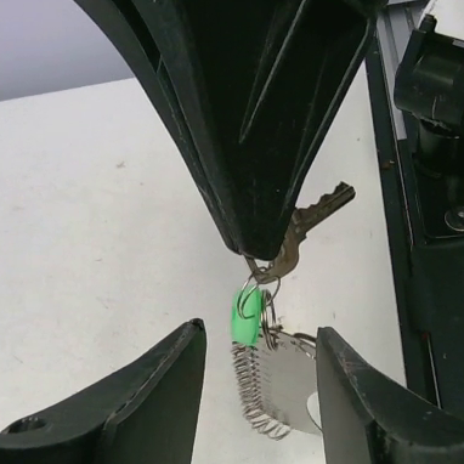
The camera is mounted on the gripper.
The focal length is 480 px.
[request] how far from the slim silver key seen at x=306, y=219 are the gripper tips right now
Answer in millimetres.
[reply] 44 mm.
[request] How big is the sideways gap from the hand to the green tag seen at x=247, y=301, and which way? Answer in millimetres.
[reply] 4 mm left.
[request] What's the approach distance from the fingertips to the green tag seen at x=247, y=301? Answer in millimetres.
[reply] 19 mm.
